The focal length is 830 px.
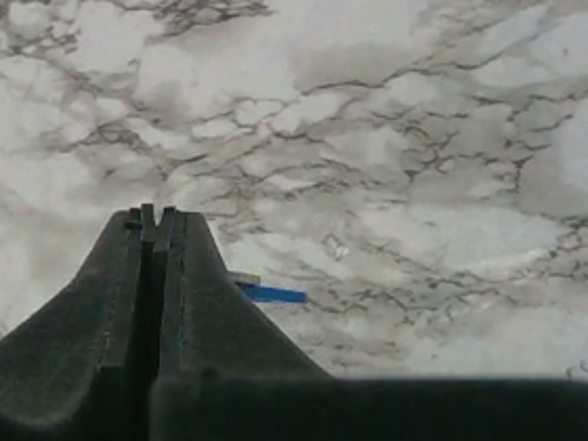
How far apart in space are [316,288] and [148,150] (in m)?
0.114

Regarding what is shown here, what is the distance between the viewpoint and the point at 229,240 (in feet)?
1.205

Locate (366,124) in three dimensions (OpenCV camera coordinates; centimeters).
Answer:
(2.9, -4.0, 34.6)

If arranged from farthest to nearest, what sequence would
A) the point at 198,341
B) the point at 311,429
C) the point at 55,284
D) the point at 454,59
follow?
the point at 55,284 → the point at 454,59 → the point at 198,341 → the point at 311,429

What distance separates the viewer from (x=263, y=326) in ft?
0.305

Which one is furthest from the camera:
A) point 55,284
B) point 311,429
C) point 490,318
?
point 55,284

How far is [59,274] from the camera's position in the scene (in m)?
0.411

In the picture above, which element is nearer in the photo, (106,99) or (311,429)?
(311,429)

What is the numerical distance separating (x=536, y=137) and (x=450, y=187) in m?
0.036

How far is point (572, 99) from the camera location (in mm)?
309

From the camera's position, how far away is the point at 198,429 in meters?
0.032

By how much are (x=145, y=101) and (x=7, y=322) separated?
0.136 meters

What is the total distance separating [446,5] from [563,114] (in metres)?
0.067

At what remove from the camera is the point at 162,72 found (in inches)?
15.84

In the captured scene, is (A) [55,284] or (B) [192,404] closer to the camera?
(B) [192,404]

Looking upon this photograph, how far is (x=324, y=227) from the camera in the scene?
34.7 centimetres

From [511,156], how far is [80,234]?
21.2cm

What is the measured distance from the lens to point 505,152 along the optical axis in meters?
0.318

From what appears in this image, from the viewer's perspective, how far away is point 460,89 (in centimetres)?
32.9

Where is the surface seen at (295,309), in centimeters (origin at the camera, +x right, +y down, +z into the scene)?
(0.0, 3.6, 34.7)

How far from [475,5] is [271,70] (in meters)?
0.094

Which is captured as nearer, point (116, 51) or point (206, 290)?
point (206, 290)

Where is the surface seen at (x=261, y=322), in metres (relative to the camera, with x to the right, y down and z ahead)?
(-0.004, 0.011, 0.094)
